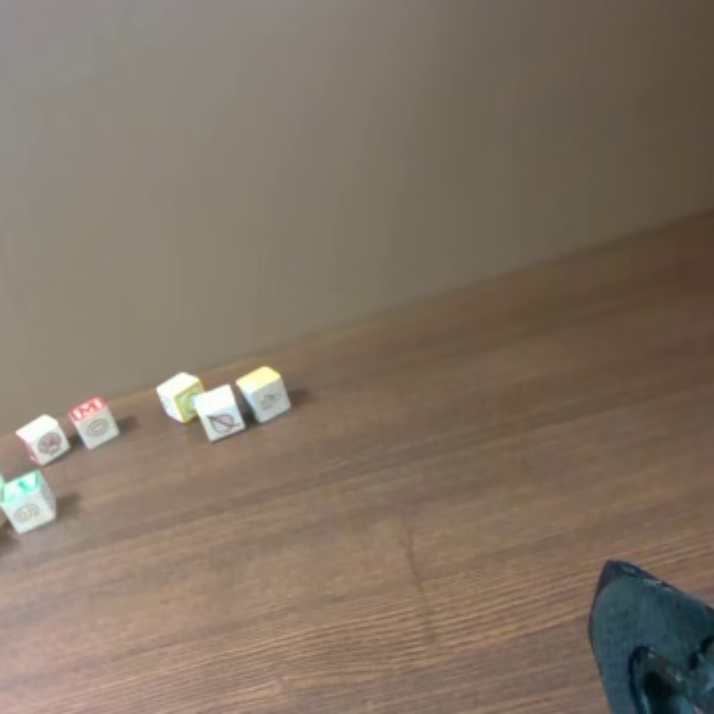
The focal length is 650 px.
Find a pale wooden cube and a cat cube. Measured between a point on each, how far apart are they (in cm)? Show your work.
Pale wooden cube: pixel (262, 387), depth ≈ 51.5 cm
Cat cube: pixel (92, 415), depth ≈ 56.0 cm
Offset in the image plane ≈ 15.2 cm
Depth offset = 56.0 − 51.5 = 4.5 cm
Straight-line distance = √(offset in the image plane² + depth offset²) = √(15.2² + 4.5²) = 15.9 cm
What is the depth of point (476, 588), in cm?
31.8
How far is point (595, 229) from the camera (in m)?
0.635
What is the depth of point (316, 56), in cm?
54.4
